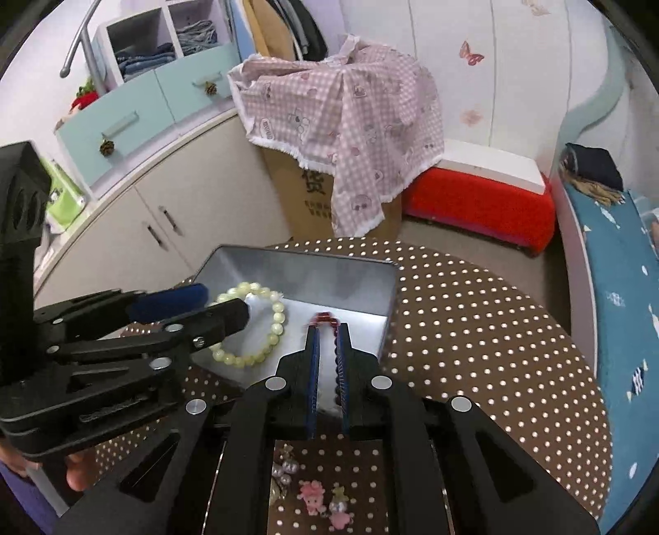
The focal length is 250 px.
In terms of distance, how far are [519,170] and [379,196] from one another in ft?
2.421

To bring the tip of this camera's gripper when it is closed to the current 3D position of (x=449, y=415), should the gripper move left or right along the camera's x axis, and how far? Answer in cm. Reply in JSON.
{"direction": "right", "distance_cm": 3.6}

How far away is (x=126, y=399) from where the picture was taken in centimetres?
5.4

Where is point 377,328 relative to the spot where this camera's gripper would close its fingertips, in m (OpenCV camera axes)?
(0.040, 0.005, 0.063)

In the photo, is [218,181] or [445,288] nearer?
[445,288]

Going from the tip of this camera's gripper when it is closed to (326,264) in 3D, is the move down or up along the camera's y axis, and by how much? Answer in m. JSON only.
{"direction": "up", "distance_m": 0.043}

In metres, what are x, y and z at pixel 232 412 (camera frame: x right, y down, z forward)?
(-0.027, 0.041, 0.064)

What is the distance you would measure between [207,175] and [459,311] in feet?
2.814

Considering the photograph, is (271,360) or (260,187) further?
(260,187)

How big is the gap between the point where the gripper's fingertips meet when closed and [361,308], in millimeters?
74

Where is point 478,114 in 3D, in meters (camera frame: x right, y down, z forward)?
(0.773, -0.805, 0.914)

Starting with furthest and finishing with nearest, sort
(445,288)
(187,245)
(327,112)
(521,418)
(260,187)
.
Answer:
(260,187)
(187,245)
(327,112)
(445,288)
(521,418)

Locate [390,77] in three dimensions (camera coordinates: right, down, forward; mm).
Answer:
(226, -673, 659)

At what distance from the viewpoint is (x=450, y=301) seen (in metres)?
0.195

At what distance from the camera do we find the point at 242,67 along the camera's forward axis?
0.629 m

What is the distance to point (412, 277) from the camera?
21.9cm

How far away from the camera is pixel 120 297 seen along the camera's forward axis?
0.120 m

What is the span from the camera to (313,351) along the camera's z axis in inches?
3.89

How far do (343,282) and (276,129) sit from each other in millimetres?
781

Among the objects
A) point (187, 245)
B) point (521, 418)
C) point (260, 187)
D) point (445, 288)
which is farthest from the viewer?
point (260, 187)

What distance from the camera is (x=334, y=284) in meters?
0.183

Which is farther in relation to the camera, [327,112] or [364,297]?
[327,112]

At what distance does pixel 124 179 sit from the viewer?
0.562 metres

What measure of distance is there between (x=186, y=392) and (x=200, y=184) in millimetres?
764

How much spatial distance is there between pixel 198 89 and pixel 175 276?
69.5 cm

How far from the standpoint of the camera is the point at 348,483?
0.404 feet

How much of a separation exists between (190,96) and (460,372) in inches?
41.12
